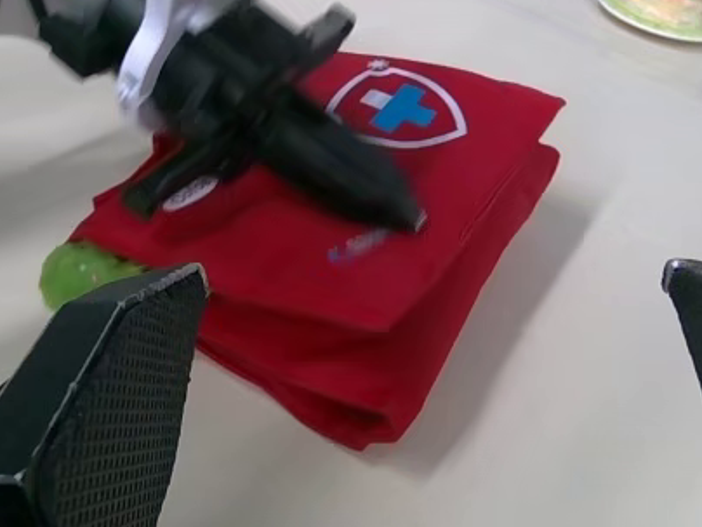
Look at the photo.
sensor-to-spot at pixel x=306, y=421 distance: 249 mm.
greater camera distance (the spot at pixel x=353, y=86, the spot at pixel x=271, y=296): The spot at pixel x=353, y=86.
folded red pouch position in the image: x=482, y=164
